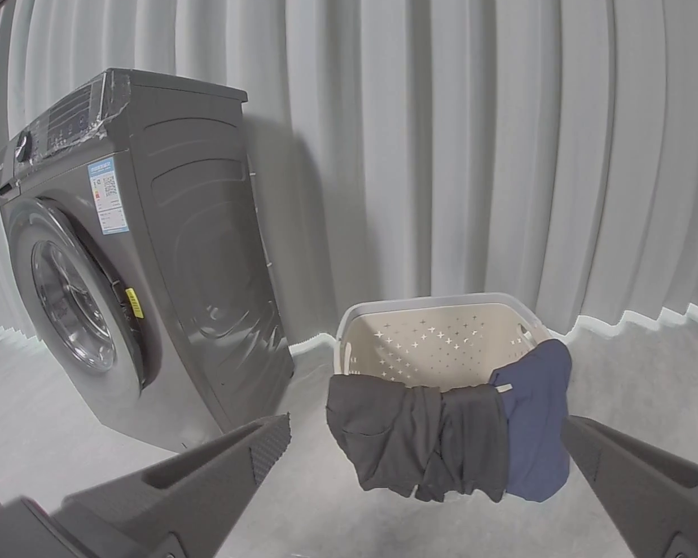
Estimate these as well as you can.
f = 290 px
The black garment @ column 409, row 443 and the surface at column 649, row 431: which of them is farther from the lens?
the surface at column 649, row 431

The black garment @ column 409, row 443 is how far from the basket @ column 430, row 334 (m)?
0.296 m

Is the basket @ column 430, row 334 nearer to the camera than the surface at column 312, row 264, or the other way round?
the basket @ column 430, row 334

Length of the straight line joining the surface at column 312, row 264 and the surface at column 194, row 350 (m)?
0.539 m

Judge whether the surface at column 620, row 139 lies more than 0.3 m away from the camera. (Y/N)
Y

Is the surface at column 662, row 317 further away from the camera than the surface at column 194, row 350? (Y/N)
Y

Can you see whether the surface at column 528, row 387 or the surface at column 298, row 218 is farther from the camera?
the surface at column 298, row 218

